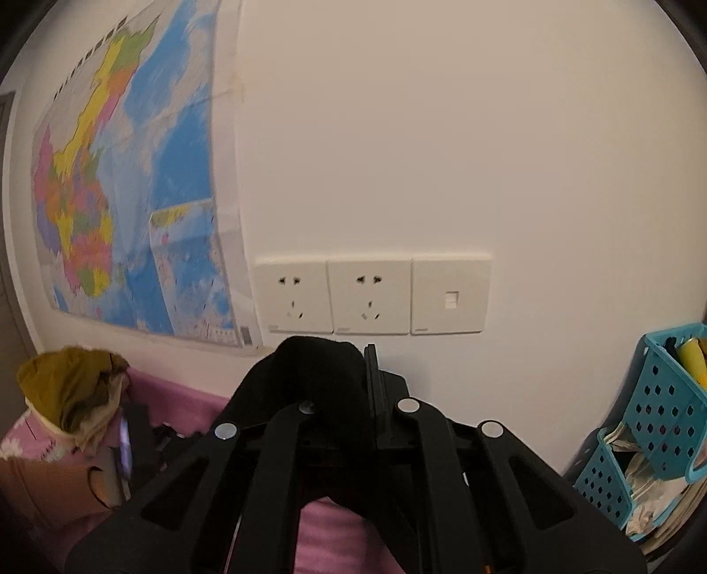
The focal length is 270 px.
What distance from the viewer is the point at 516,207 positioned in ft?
0.849

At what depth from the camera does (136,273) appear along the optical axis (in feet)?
1.093

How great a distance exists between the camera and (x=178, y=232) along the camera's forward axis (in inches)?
11.79

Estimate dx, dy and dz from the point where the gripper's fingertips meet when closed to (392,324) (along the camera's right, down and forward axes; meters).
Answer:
(0.041, 0.009, 0.181)

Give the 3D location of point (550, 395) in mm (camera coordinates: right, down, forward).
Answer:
(316, 179, 330)

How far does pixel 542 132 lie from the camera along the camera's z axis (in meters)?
0.220

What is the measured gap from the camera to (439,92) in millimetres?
221

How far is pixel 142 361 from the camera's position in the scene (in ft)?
1.349

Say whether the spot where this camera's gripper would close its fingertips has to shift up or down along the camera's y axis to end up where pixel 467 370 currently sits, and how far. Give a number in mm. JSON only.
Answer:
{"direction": "down", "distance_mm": 76}

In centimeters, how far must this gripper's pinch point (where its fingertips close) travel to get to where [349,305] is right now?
17.7

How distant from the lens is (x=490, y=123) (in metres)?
0.226

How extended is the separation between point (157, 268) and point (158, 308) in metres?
0.070

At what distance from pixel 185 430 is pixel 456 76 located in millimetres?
659

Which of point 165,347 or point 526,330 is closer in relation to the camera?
point 526,330

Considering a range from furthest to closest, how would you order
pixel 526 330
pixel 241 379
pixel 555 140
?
pixel 241 379 > pixel 526 330 > pixel 555 140

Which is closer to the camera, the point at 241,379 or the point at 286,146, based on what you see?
the point at 286,146

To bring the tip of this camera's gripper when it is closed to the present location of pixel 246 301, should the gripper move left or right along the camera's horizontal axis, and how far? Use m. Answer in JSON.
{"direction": "left", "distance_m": 0.138}

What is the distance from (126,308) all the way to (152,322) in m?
0.079

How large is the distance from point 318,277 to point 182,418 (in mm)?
399

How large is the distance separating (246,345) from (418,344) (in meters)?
0.228

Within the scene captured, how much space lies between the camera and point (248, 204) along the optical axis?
0.916 ft

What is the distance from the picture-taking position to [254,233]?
0.290 metres

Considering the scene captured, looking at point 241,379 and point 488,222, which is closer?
point 488,222

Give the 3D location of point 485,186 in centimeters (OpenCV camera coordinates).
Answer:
(14.0, -10.6, 25.6)

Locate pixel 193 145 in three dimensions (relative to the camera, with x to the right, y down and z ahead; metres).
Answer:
(-0.200, -0.173, 0.259)

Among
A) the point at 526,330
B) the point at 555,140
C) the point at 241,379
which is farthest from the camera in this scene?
the point at 241,379

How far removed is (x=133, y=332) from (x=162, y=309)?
0.135 meters
